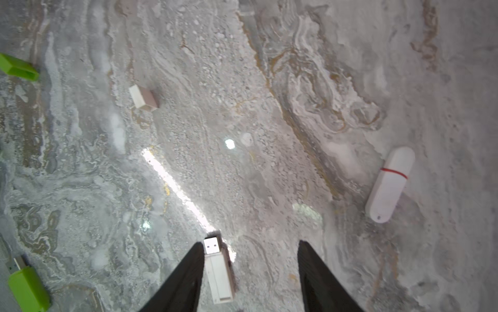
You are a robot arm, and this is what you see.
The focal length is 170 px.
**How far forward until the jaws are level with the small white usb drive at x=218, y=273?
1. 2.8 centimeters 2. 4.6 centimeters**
1

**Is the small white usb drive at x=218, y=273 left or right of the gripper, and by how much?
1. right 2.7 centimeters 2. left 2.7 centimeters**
2

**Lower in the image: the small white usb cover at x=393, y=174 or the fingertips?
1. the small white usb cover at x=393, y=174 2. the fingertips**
2

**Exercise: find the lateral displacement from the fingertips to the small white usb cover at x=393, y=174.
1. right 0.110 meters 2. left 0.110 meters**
1

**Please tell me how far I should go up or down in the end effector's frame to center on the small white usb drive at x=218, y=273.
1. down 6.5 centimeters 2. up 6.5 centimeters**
1

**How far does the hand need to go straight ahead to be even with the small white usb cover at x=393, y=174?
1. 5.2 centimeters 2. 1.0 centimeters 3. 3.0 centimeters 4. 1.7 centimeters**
1

